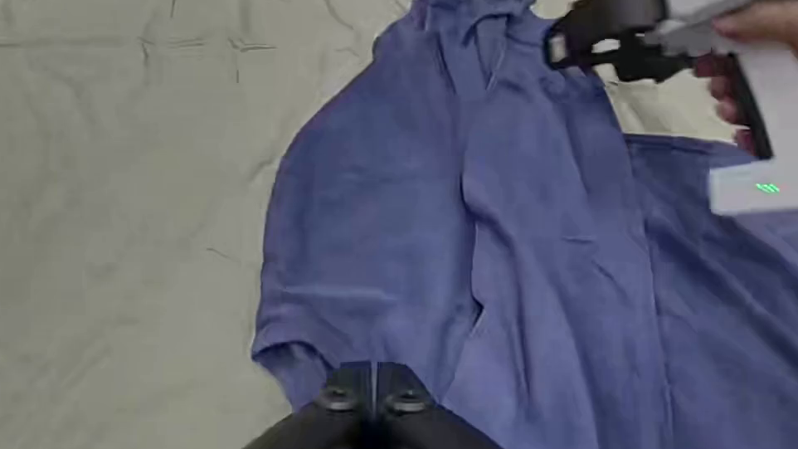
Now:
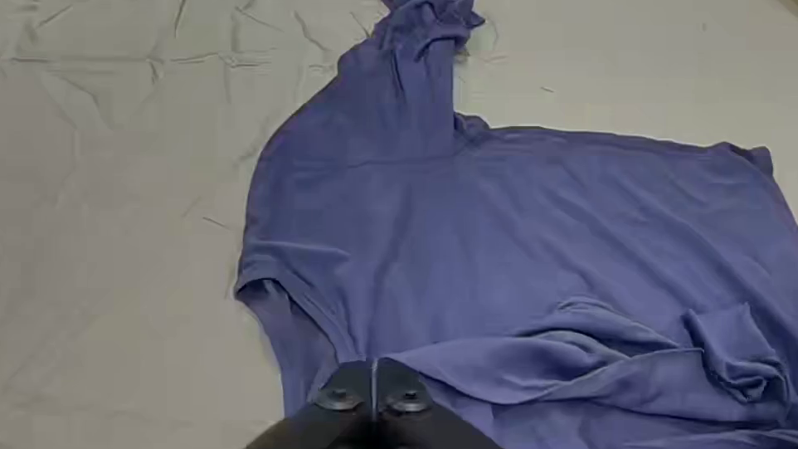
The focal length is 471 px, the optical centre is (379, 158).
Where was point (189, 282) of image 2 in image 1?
[193, 332]
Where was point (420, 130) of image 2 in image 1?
[473, 126]
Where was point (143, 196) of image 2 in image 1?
[134, 215]
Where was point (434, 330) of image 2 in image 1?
[505, 391]
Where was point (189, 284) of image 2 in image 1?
[193, 334]
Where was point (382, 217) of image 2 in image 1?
[436, 244]
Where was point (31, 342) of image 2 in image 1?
[4, 402]
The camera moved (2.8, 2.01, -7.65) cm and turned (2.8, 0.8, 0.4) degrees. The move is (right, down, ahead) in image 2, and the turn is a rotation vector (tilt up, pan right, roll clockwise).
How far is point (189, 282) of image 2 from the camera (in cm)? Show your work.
Same point in image 1: (193, 332)
Lens distortion: too large to triangulate
Depth by eye ~ 30.3 cm
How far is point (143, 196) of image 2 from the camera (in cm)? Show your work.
Same point in image 1: (134, 215)
Lens distortion: too large to triangulate
Depth by eye ~ 34.3 cm
